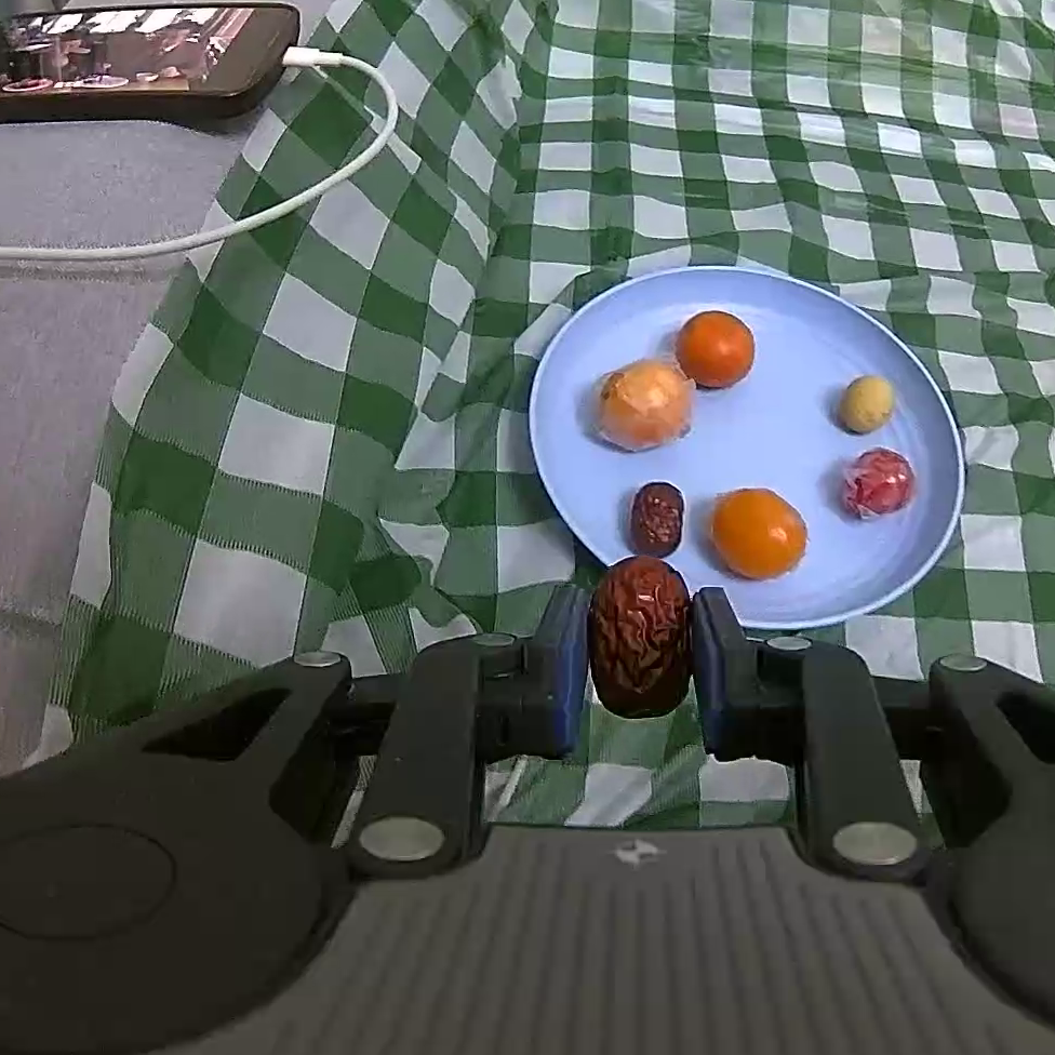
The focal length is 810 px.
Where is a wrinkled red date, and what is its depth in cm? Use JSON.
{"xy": [641, 648], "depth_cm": 13.0}
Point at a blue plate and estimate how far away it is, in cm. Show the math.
Pixel: (925, 382)
Edge pixels: (542, 352), (956, 532)
Span in pixels = sqrt((956 - 542)^2 + (532 - 352)^2) = 451 px
True span ≈ 20.2 cm
Depth = focal length * true span / span in pixels = 810 * 20.2 / 451 = 36.3 cm
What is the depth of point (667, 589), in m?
0.137
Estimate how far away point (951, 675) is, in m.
0.091
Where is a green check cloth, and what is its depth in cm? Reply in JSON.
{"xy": [884, 14], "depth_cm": 57.7}
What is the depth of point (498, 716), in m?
0.092
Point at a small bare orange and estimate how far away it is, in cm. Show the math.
Pixel: (716, 348)
Edge pixels: (673, 350), (755, 350)
Span in pixels = 755 - 673 = 82 px
True span ≈ 3.9 cm
Depth = focal length * true span / span in pixels = 810 * 3.9 / 82 = 38.5 cm
